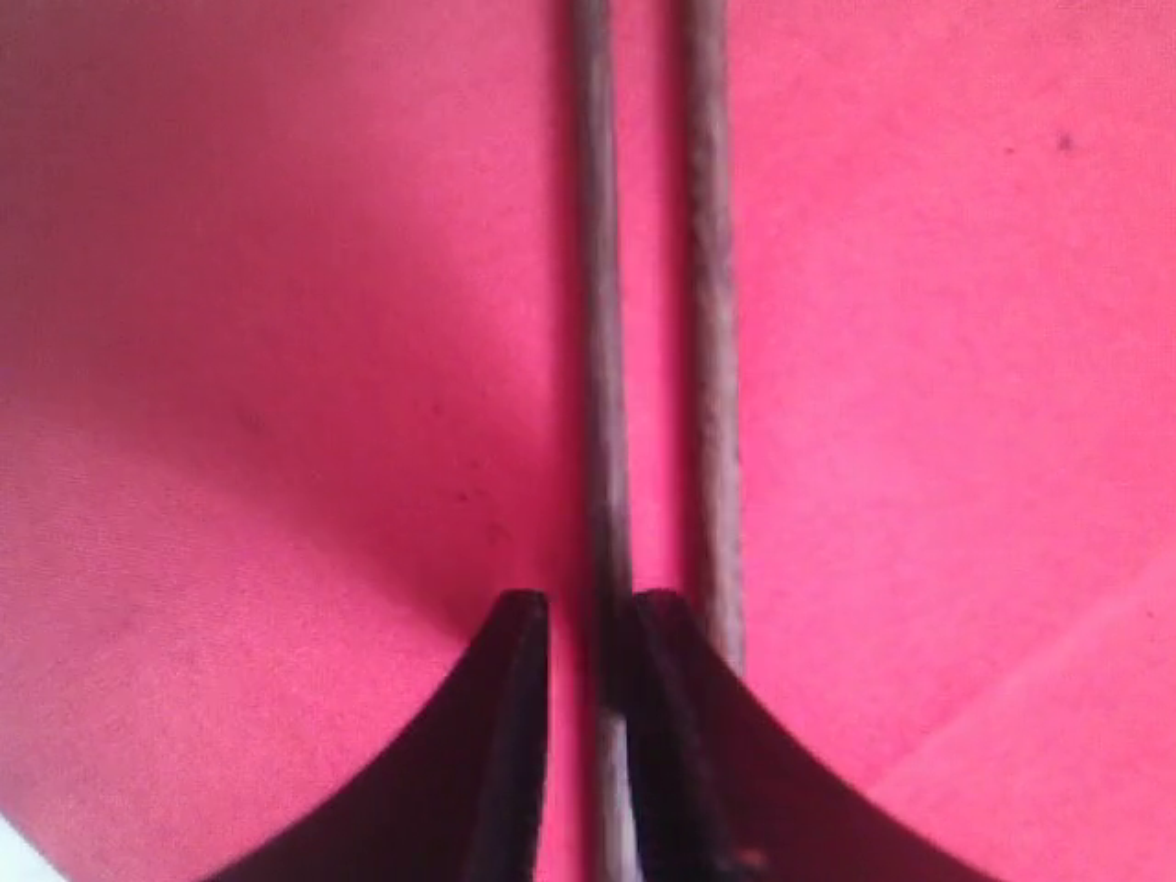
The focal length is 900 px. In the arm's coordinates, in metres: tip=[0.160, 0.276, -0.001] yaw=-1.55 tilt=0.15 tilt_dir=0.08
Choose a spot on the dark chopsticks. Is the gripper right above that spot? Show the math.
Dark chopsticks: at (594, 276)
Going straight down, the gripper lands at: (580, 587)
Offset right in the picture ≈ 0.001 m
Offset up in the picture ≈ 0.047 m
Picture right, in the arm's axes = (cos(yaw), sin(yaw)) = (cos(-1.55), sin(-1.55)) = (0.021, -1.000)
Picture up, in the arm's axes = (-sin(yaw), cos(yaw)) = (1.000, 0.021)
Move = offset right * picture right + offset up * picture up = 0.001 * (0.021, -1.000) + 0.047 * (1.000, 0.021) = (0.047, 0.000) m
New position = tip + move = (0.160, 0.276) + (0.047, 0.000) = (0.207, 0.276) m
Distance to move = sqrt(0.047^2 + 0.000^2) = 0.047 m
Lined up (within 0.02 m)? 0.047 >= 0.02, so no
